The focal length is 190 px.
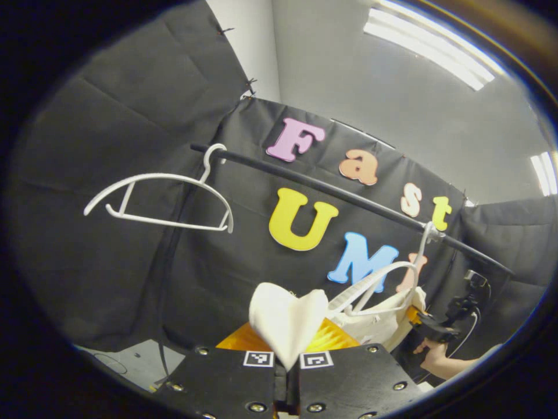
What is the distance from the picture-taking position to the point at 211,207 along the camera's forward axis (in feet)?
2.855

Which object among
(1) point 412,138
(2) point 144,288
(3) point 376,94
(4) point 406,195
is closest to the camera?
(2) point 144,288

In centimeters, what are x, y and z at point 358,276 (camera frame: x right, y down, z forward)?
(39.1, 37.5, 80.7)

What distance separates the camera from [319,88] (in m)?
2.065

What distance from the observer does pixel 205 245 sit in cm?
83.4

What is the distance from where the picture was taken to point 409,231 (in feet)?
2.890

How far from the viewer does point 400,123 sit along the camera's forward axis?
6.184 feet

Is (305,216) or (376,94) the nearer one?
(305,216)

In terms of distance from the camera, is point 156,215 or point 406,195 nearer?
point 156,215

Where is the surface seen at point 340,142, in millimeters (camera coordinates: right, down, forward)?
(380, -477, 1040)

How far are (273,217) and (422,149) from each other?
2640mm

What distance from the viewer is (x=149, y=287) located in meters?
0.745

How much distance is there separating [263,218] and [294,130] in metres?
0.640

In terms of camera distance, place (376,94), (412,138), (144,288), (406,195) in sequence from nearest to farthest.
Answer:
(144,288)
(406,195)
(376,94)
(412,138)

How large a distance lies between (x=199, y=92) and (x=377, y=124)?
2453mm

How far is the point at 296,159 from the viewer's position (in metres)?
0.991

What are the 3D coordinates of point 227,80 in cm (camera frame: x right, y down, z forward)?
(-34.1, -93.3, 87.9)

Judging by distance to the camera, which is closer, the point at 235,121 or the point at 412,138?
the point at 235,121

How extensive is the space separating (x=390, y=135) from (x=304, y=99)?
148.6 centimetres

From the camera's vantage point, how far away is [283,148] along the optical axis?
100.2cm

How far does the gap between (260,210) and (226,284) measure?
0.442 meters

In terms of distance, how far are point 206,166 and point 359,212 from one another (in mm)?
804

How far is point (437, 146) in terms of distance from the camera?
1739 millimetres
